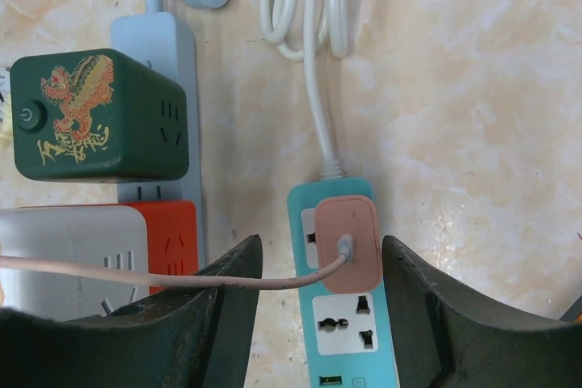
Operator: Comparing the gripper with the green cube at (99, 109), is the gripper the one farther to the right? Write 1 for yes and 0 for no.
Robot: 1
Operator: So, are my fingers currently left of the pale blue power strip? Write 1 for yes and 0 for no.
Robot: 1
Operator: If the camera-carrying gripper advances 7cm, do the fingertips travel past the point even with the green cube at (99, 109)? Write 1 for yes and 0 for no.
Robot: 1
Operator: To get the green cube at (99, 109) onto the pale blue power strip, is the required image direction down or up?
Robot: Down.
